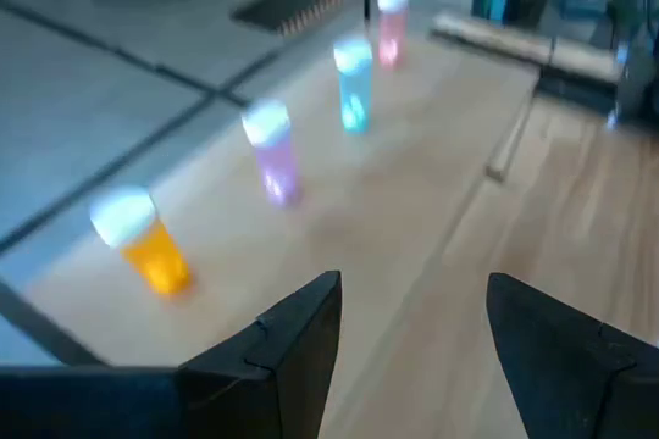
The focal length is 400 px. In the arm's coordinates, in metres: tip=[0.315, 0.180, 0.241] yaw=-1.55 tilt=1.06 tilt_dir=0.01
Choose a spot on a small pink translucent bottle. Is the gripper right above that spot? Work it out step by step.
Small pink translucent bottle: pixel (392, 20)
Going straight down, the gripper lands at: (403, 407)
Offset right in the image ≈ -0.004 m
Offset up in the image ≈ 0.317 m
Image right, in the arm's axes = (cos(yaw), sin(yaw)) = (cos(-1.55), sin(-1.55)) = (0.021, -1.000)
Image up, in the arm's axes = (-sin(yaw), cos(yaw)) = (1.000, 0.021)
Move = offset right · image right + offset up · image up = -0.004 · (0.021, -1.000) + 0.317 · (1.000, 0.021) = (0.317, 0.011) m
Target = tip + move = (0.315, 0.180) + (0.317, 0.011) = (0.632, 0.191) m
Distance to move = √(0.317² + 0.011²) = 0.317 m
Lined up (within 0.02 m)? 0.317 ≥ 0.02, so no
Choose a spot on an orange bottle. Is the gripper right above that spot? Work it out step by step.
Orange bottle: pixel (123, 214)
Going straight down, the gripper lands at: (403, 407)
Offset right in the image ≈ -0.133 m
Offset up in the image ≈ 0.066 m
Image right, in the arm's axes = (cos(yaw), sin(yaw)) = (cos(-1.55), sin(-1.55)) = (0.021, -1.000)
Image up, in the arm's axes = (-sin(yaw), cos(yaw)) = (1.000, 0.021)
Move = offset right · image right + offset up · image up = -0.133 · (0.021, -1.000) + 0.066 · (1.000, 0.021) = (0.063, 0.134) m
Target = tip + move = (0.315, 0.180) + (0.063, 0.134) = (0.378, 0.314) m
Distance to move = √(0.063² + 0.134²) = 0.148 m
Lined up (within 0.02 m)? 0.148 ≥ 0.02, so no
